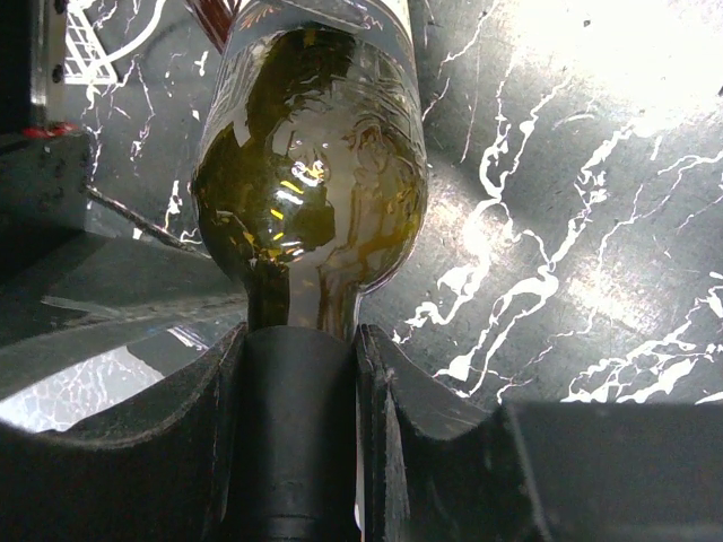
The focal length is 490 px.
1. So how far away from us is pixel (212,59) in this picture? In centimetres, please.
Looks like 32.3 cm.
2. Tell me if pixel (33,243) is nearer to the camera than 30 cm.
yes
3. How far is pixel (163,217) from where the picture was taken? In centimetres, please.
Maybe 37.5 cm.
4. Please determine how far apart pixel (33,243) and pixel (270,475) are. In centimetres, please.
Looks like 10.7 cm.
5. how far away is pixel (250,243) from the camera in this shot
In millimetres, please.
Roughly 129 mm.
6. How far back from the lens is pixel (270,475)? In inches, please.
It's about 4.0 in away.
